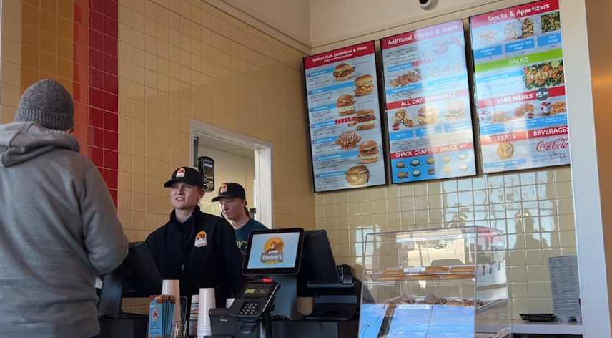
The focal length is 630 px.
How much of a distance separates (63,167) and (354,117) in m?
3.72

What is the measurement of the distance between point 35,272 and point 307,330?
1.00m

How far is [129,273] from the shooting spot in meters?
3.07

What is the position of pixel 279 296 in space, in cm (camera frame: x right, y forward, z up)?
(-11, 270, -54)

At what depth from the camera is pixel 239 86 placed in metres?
5.01

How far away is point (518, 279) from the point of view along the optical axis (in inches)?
189

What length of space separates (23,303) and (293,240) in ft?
3.70

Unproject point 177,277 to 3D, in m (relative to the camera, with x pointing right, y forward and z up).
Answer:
(-0.74, 3.68, -0.63)

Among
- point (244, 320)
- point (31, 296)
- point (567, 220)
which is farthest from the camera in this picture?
point (567, 220)

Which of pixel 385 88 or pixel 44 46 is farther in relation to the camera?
pixel 385 88

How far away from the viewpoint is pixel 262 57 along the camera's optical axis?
533 cm

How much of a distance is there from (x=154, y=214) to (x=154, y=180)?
22 cm

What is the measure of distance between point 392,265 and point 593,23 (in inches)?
92.7

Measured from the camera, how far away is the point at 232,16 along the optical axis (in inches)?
197

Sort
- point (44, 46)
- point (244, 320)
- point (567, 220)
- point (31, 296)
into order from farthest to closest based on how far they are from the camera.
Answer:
point (567, 220) → point (44, 46) → point (244, 320) → point (31, 296)

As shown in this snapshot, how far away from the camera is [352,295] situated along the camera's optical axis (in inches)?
104

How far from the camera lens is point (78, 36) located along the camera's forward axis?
3719mm

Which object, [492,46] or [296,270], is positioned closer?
[296,270]

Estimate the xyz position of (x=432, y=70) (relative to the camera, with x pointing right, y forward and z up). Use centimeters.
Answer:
(103, 516, 80)

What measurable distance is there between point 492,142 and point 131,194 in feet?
8.93

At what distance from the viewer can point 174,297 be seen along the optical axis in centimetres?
274

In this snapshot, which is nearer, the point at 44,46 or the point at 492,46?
the point at 44,46

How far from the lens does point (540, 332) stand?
13.0ft
